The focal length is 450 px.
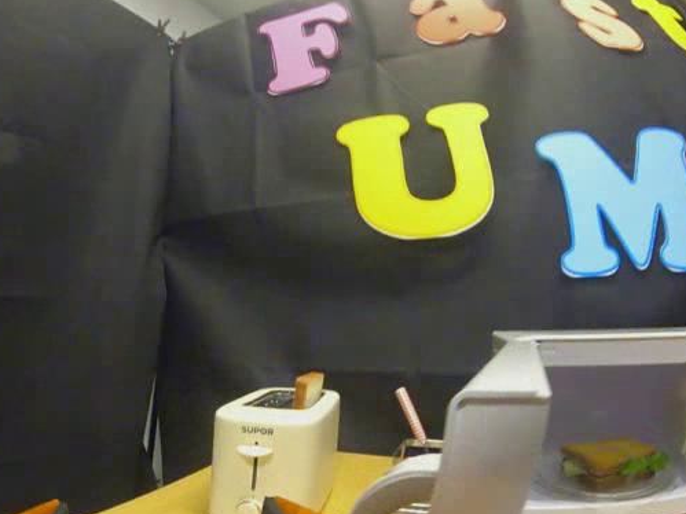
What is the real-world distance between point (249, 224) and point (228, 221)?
0.054 m

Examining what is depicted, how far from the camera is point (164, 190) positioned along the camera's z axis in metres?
1.028

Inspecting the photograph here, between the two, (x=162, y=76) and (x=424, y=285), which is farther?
(x=162, y=76)

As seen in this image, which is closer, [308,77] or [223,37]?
[308,77]

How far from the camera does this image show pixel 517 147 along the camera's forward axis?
0.796 m

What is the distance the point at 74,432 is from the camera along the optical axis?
69.0 cm

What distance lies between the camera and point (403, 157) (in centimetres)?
87.4

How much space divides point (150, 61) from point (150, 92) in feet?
0.438

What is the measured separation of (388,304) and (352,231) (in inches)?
6.79

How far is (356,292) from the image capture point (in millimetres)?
860

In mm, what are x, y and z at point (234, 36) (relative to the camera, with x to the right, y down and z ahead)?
(-234, -733, 1132)

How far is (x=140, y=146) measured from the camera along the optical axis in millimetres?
981

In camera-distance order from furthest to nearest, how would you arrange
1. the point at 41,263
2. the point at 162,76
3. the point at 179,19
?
1. the point at 179,19
2. the point at 162,76
3. the point at 41,263

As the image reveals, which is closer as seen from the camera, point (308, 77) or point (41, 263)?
point (41, 263)

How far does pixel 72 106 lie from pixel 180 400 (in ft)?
2.675

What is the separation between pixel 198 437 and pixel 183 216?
0.601 meters

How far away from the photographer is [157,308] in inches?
37.01

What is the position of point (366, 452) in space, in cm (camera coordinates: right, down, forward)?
(6.8, 41.1, 78.4)

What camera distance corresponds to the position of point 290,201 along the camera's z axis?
0.941 m

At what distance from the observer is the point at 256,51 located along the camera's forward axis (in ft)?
3.577

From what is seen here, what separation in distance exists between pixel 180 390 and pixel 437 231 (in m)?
0.679

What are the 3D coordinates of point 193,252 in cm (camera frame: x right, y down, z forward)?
(-34.2, -1.6, 100.0)

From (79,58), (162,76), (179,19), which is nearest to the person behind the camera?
(79,58)
